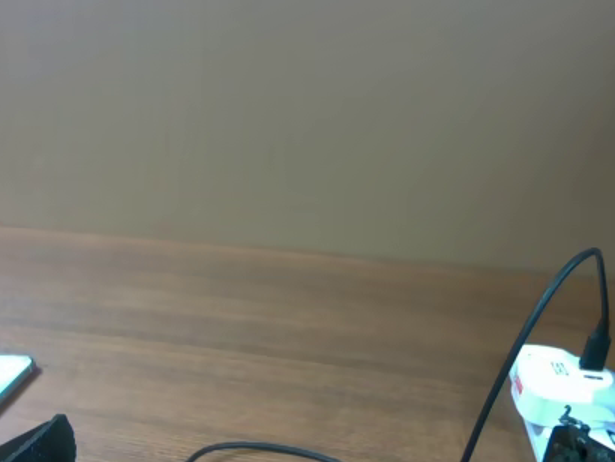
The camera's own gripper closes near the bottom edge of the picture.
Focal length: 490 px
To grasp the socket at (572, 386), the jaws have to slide right.
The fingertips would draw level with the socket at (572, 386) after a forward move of 0.192 m.
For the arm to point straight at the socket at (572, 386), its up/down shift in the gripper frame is 0.135 m down.
